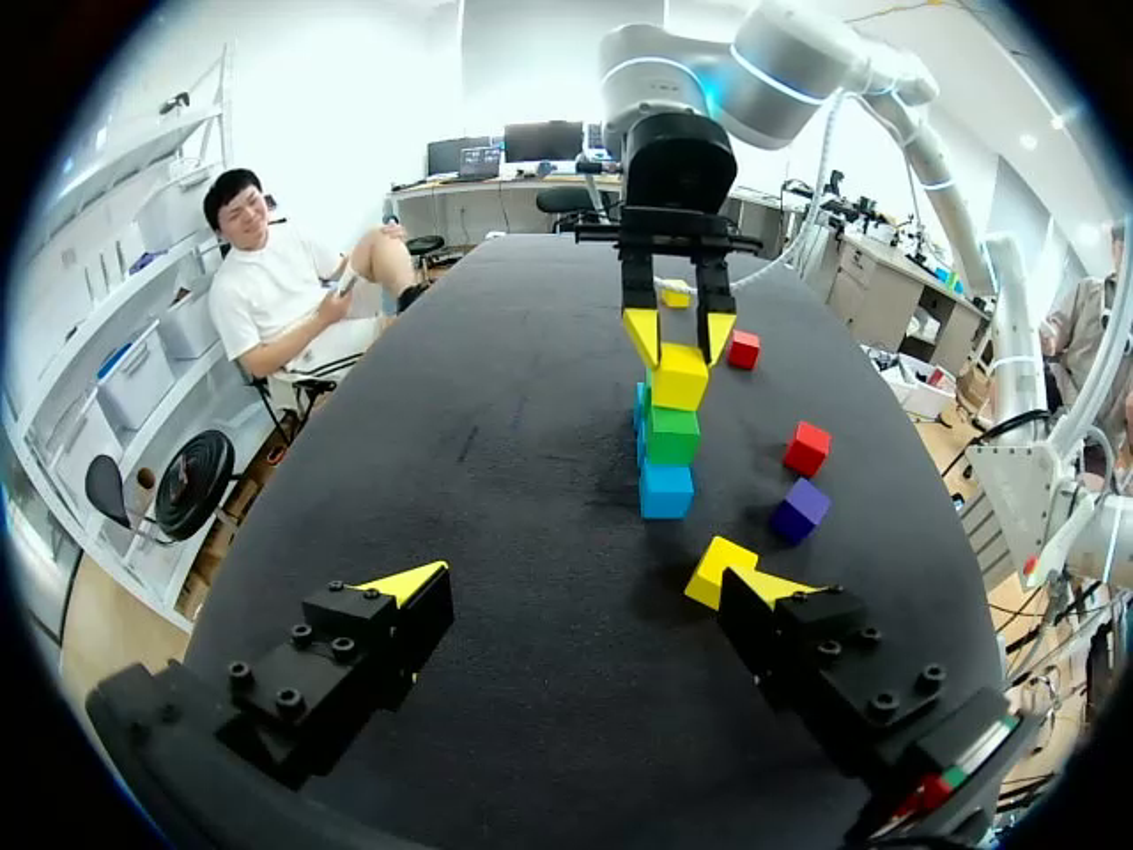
**Question:** Any idea how wide the green cube seen at [670, 429] is? In centimeters, please. Leave out the unit.
**Answer:** 3.2

**Question:** is the yellow cube seen at [682, 372] thinner than 6 cm across
True or false?
**Answer:** True

**Question:** How far is the red cube seen at [808, 450] located from the purple cube seen at [797, 517]? In centimeters, please. Leave out the unit.
**Answer:** 7.2

